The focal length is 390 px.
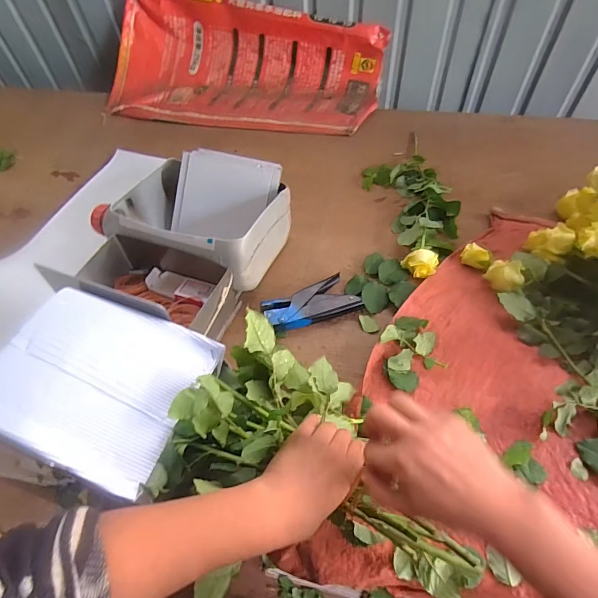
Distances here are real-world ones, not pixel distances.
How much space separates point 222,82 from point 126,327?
906mm

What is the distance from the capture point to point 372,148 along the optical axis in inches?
33.61

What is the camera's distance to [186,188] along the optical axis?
67.3 centimetres

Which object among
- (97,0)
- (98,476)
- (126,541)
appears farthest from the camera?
(97,0)

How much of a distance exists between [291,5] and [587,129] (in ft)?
2.46

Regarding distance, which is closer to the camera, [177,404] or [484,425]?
[177,404]

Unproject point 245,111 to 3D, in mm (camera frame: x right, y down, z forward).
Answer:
(-133, -465, 962)

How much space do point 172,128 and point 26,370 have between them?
75.2 cm

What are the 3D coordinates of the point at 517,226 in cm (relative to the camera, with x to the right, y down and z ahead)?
(37.8, -12.6, 68.9)

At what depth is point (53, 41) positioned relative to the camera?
117.1 centimetres

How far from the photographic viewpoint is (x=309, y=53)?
104.7 centimetres

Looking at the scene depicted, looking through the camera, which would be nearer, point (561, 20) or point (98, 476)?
point (98, 476)

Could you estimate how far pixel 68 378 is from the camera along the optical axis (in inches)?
15.21

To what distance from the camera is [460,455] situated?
0.29m

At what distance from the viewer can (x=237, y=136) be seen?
0.92 m

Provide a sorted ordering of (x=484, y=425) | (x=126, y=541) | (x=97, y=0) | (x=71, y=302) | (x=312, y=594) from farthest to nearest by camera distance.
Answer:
(x=97, y=0), (x=312, y=594), (x=484, y=425), (x=71, y=302), (x=126, y=541)

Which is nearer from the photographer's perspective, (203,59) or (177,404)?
(177,404)

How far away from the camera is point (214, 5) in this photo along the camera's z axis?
99.1 cm

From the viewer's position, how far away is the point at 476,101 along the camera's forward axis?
1.09 m

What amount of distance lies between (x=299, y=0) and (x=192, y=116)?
1.280ft

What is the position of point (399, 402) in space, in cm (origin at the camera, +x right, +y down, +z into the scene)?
(8.1, 8.3, 31.8)

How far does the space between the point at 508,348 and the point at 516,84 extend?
84.0 cm

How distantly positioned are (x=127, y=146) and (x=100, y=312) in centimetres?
66.9
